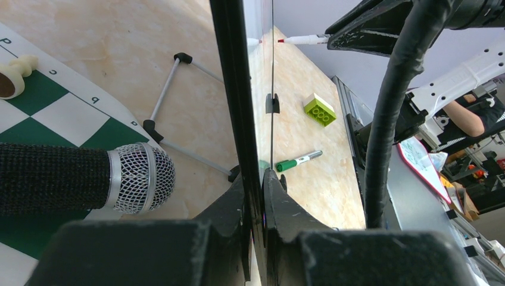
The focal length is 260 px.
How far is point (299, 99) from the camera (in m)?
0.544
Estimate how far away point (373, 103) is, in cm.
92.9
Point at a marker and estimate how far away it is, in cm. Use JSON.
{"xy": [284, 165], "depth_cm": 35.8}
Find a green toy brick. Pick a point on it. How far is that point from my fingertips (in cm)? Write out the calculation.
Where the fingertips would meet: pixel (256, 176), depth ≈ 14.9 cm
Green toy brick: pixel (318, 108), depth ≈ 52.7 cm
Forward = object depth - fingertip depth = 52.7 - 14.9 = 37.8 cm
Right of the fingertips ≈ 12.6 cm
Down from the fingertips ≈ -8.9 cm
Total distance = √(forward² + right² + down²) = √(37.8² + 12.6² + (-8.9)²) = 40.8 cm
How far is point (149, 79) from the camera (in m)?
0.284
